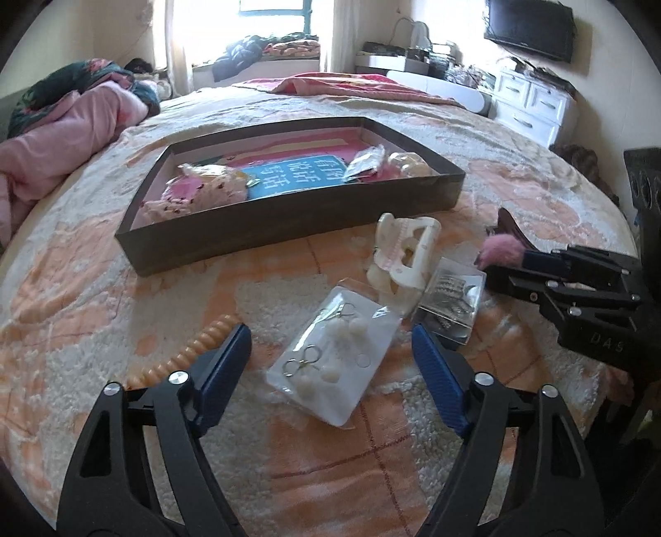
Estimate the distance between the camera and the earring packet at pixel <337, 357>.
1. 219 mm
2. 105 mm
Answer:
2. 105 mm
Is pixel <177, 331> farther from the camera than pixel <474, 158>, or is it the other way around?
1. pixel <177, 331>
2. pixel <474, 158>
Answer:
2. pixel <474, 158>
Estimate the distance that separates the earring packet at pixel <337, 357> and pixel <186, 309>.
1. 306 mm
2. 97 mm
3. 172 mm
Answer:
2. 97 mm
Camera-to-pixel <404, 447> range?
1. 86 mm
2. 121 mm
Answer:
1. 86 mm
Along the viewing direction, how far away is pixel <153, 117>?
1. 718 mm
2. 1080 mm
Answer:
1. 718 mm
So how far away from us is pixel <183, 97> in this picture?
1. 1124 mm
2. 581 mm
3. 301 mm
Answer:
1. 1124 mm
